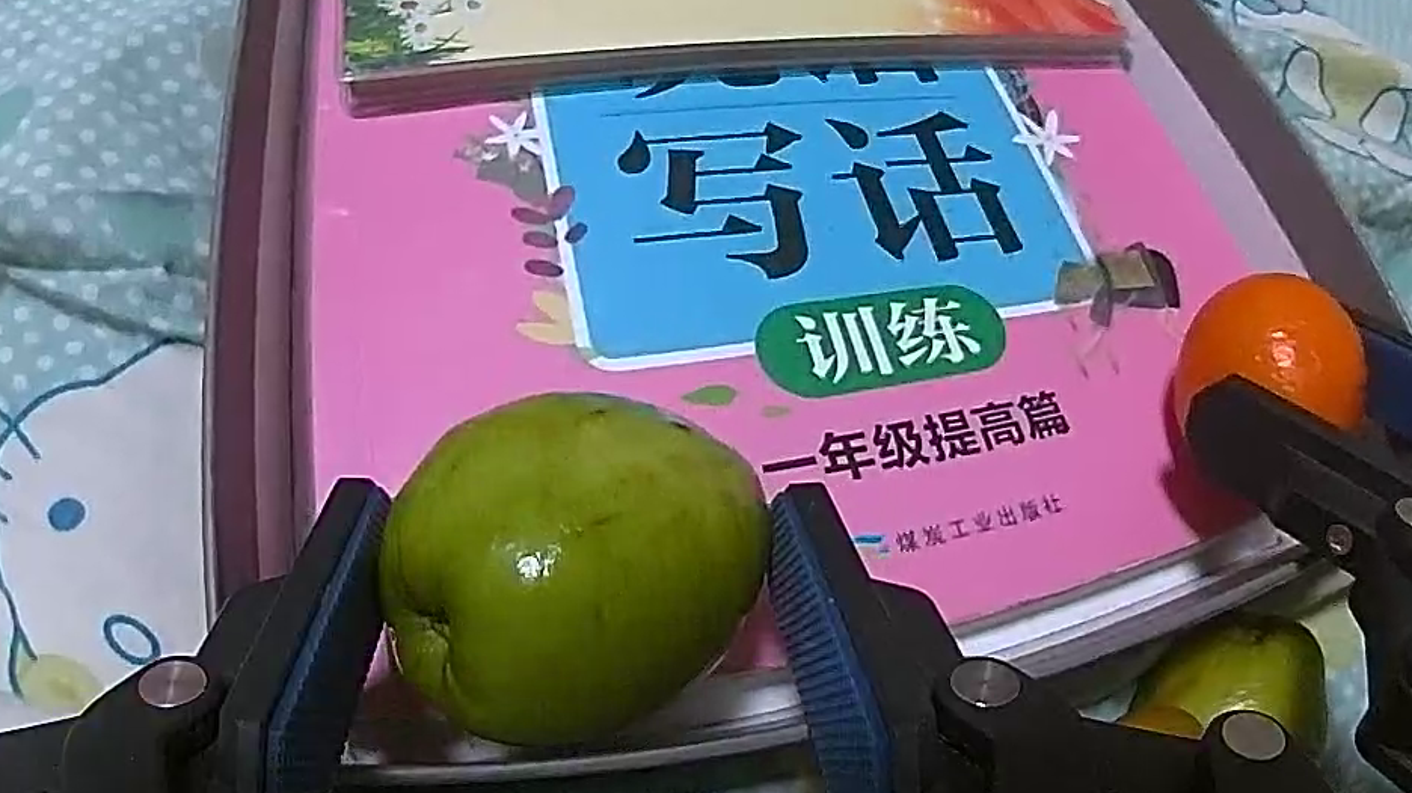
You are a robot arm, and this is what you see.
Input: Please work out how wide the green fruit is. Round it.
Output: 4cm
